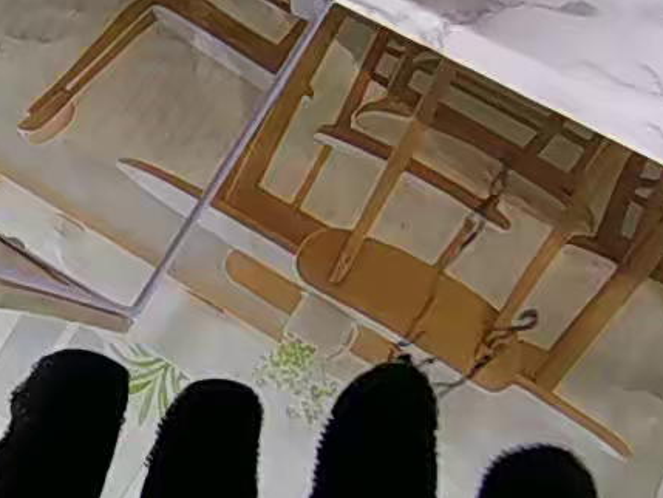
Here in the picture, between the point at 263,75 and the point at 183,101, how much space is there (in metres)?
0.065

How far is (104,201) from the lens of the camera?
65.4 centimetres

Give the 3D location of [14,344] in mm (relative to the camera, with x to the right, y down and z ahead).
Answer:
(-245, 73, 624)

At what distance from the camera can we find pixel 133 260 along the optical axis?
2.121ft

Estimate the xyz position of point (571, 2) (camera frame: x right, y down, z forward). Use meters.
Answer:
(0.077, -0.083, 0.331)

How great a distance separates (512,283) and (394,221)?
0.094 metres

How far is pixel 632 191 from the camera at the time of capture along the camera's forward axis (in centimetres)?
69.8

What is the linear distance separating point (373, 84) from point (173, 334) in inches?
9.63

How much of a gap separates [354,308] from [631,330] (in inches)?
7.60

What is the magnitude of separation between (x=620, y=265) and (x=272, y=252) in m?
0.246

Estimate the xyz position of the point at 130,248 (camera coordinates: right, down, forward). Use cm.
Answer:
(-15.6, -0.2, 64.8)

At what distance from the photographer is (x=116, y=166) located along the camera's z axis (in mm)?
661

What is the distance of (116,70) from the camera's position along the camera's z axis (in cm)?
67.8

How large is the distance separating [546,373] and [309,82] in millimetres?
276

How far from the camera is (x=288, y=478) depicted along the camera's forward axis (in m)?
0.622

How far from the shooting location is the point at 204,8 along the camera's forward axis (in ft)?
2.258

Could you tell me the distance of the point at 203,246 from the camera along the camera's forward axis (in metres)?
0.653

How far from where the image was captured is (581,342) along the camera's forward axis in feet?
2.201
